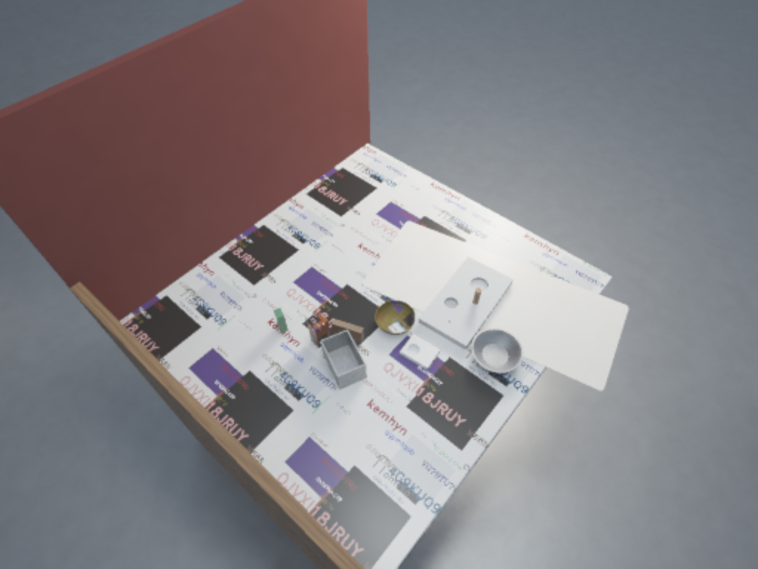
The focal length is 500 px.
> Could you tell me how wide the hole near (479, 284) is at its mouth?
~0.038 metres.
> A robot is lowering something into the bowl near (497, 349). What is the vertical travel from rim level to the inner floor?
~0.021 metres.
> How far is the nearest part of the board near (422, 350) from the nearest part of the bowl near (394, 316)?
~0.011 metres.
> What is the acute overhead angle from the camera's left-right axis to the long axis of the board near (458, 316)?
~54°.
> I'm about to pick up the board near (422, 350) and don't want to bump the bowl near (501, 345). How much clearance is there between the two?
~0.060 metres.
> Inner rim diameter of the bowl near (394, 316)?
~0.078 metres.
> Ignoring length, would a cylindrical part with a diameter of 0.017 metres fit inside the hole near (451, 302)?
Yes.
